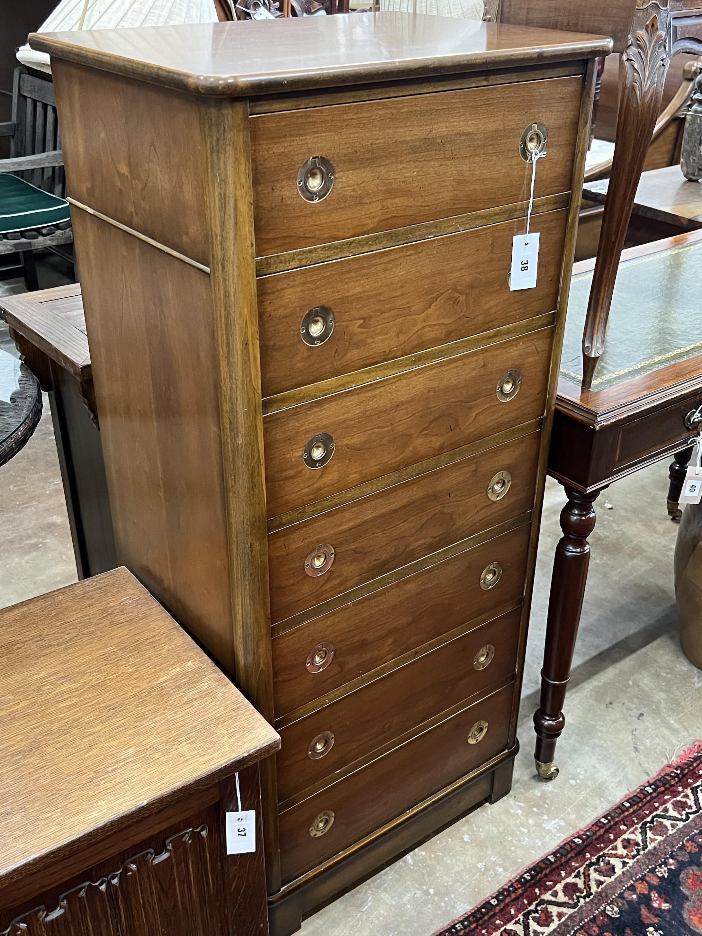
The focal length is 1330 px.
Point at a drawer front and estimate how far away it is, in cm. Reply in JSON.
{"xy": [407, 158], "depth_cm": 147.9}
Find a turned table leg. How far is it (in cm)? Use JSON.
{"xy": [562, 622], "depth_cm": 202.9}
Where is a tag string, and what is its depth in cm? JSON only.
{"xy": [534, 180], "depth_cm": 160.6}
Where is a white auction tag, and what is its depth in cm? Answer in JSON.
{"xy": [524, 261], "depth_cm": 164.7}
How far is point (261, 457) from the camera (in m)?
1.503
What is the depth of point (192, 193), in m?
1.398
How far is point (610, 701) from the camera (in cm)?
237.6
